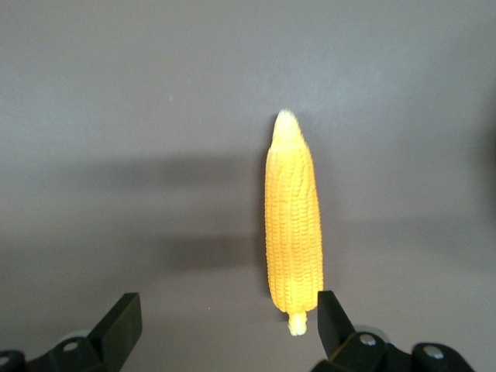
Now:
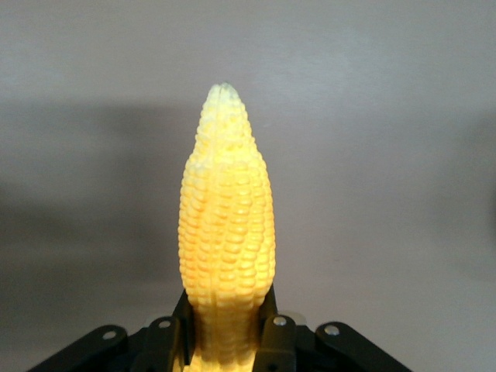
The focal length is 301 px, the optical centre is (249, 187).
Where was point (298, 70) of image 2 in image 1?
[189, 35]
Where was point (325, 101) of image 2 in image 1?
[225, 66]
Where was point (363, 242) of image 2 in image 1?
hidden
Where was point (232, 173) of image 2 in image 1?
moved
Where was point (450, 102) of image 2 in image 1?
[378, 48]
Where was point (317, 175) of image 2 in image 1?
[231, 152]
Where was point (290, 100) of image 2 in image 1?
[185, 69]
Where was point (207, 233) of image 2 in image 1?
moved
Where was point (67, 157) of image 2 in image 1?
out of view
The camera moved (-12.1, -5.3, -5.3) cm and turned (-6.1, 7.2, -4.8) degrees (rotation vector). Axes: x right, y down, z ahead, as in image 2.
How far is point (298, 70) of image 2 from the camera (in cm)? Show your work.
In image 1: (189, 35)
Lens distortion: small
Corrected for the turn = (189, 35) rotated by (6.1, -7.2, 4.8) degrees = (159, -20)
Parallax in x = 159 - 298 = -139 px
Pixels from centre = 159 - 249 = -90 px
Depth = (focal length * move right - pixels from centre * move ahead) / parallax = (301 * (-12.1) - (-90) * (-5.3)) / (-139) = (-3642.1 - 477) / (-139) = -4119.1 / (-139) = 29.6 cm
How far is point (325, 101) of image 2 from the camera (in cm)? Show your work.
In image 1: (225, 66)
Lens distortion: small
Corrected for the turn = (225, 66) rotated by (6.1, -7.2, 4.8) degrees = (197, 21)
Parallax in x = 197 - 325 = -128 px
Pixels from centre = 197 - 249 = -52 px
Depth = (focal length * move right - pixels from centre * move ahead) / parallax = (301 * (-12.1) - (-52) * (-5.3)) / (-128) = (-3642.1 - 275.6) / (-128) = -3917.7 / (-128) = 30.6 cm
